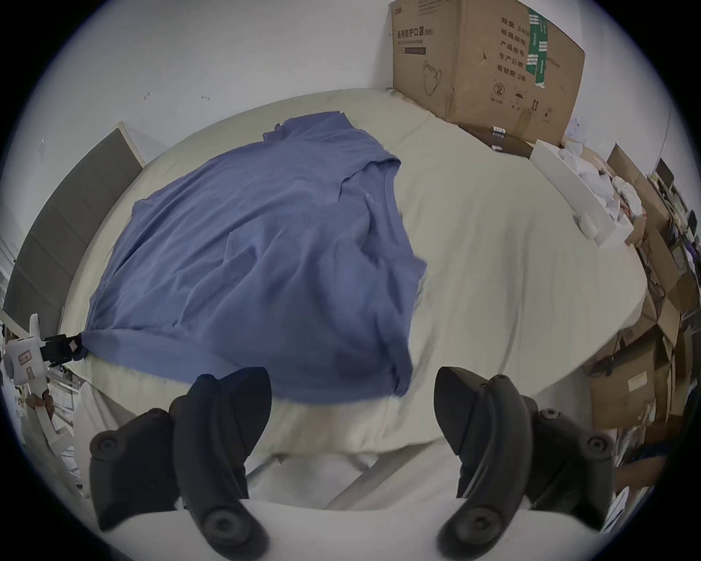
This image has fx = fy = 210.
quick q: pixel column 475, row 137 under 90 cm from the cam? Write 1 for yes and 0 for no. 1
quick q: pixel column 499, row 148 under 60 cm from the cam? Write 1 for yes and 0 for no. 1
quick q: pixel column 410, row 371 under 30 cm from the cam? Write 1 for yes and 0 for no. 1
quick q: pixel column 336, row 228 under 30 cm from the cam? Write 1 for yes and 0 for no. 1
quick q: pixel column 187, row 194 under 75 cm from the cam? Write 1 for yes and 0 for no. 1
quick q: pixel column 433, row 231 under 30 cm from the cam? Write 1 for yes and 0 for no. 1
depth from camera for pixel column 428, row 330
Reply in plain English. 16.4 cm.
